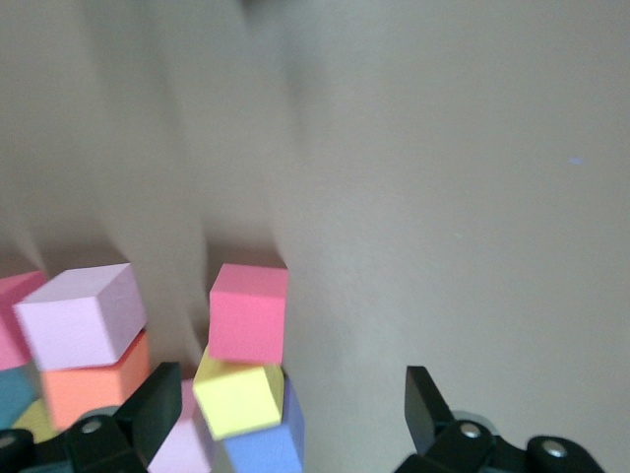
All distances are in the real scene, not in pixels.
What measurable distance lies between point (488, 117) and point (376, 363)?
24.7cm

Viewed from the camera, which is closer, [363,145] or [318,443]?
[363,145]

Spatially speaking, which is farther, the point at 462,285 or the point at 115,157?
the point at 462,285

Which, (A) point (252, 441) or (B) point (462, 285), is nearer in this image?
(A) point (252, 441)

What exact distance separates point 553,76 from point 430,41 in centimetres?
10.4

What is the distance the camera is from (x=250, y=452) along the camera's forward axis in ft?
1.052

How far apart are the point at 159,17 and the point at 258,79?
82mm

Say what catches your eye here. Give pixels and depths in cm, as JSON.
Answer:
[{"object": "yellow block", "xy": [240, 396], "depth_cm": 30.3}]

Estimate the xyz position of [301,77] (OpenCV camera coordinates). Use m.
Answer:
(-0.013, -0.126, 0.294)

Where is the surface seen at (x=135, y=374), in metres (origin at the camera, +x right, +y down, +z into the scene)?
(-0.162, 0.119, 0.337)

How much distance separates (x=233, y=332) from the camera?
0.948ft

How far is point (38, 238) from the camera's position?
0.326 metres

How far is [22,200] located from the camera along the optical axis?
315 millimetres

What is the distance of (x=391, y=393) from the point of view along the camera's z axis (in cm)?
39.3

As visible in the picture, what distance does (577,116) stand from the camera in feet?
1.020

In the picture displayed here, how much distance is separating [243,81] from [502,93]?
205mm

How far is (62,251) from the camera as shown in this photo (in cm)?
33.1

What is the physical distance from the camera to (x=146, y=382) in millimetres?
131
